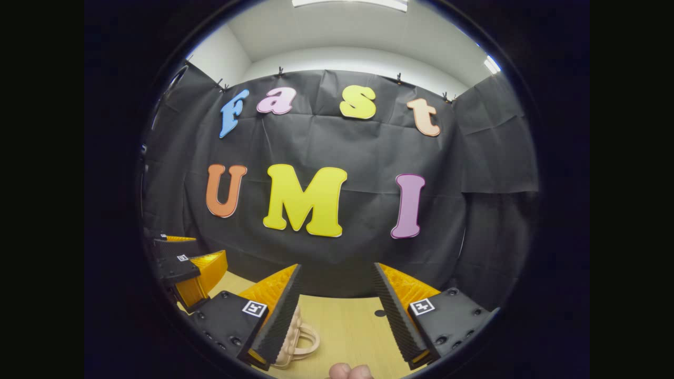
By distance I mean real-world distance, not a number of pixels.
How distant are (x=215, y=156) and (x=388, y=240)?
3.607 ft

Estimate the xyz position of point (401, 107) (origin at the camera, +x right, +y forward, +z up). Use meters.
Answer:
(0.386, 0.788, 0.632)

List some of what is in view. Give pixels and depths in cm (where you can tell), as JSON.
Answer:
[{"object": "suitcase", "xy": [303, 339]}, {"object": "table", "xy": [347, 326], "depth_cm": 53.3}]

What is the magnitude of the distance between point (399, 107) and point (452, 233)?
0.86 metres

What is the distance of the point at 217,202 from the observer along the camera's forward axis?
814mm

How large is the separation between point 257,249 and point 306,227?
0.29m

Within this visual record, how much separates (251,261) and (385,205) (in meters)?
0.73

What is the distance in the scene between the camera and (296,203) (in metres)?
0.76

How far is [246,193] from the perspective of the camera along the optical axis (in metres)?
0.80

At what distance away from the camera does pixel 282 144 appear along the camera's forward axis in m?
0.77

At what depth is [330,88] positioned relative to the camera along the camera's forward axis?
76.3cm

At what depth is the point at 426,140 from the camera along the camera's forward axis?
76.8cm

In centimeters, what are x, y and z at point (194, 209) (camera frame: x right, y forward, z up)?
(-89.0, 83.4, -2.7)

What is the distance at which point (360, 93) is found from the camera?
0.78 meters

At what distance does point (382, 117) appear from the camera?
78.0cm
